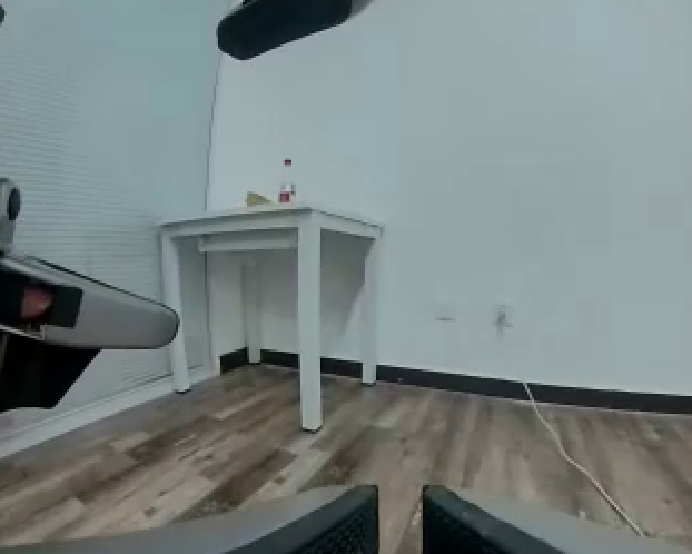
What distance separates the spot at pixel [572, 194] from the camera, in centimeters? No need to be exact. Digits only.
116

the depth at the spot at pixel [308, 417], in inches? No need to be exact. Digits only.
43

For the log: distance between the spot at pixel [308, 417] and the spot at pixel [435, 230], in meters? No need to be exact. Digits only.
0.93

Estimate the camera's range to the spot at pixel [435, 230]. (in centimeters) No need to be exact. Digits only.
144

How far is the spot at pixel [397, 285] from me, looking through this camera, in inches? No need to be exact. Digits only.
60

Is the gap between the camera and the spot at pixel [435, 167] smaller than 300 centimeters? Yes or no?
Yes.

